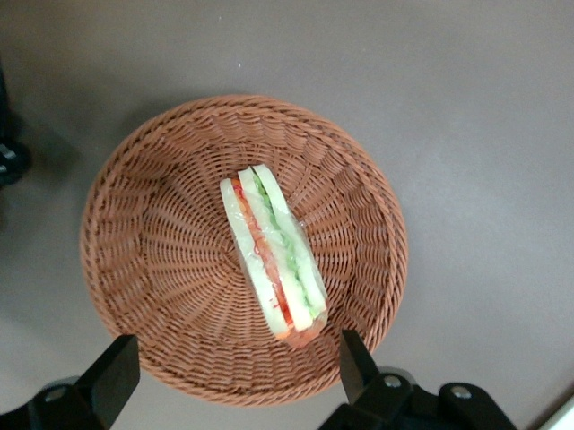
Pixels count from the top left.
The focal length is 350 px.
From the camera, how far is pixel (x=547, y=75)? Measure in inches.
Roughly 12.5 in
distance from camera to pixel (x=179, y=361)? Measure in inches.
Roughly 13.8 in
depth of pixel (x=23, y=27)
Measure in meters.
Roughly 0.320 m
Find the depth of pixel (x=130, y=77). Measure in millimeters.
Roughly 327 mm
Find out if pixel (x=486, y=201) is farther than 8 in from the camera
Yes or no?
Yes
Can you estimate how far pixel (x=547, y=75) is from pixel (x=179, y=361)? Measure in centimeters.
Roughly 44.5 cm
